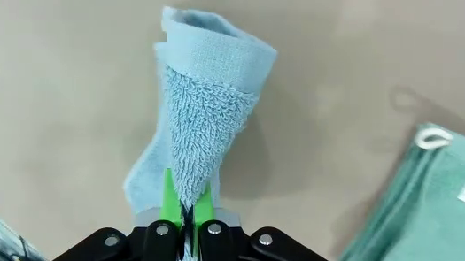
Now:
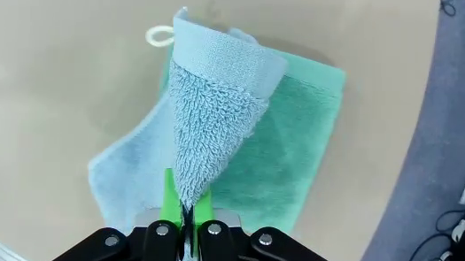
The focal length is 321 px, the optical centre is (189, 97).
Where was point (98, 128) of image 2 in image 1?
[301, 210]
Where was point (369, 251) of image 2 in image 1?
out of view
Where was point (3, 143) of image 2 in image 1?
hidden
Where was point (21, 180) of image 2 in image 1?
hidden
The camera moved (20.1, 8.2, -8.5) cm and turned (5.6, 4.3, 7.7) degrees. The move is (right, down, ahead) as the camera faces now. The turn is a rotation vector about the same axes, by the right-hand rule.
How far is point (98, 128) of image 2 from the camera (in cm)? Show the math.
Match in image 1: (301, 210)
Lens distortion: too large to triangulate
Estimated depth ≈ 35.3 cm
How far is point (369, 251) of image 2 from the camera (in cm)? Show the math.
Match in image 1: out of view, so can't triangulate
Estimated depth ≈ 113.4 cm
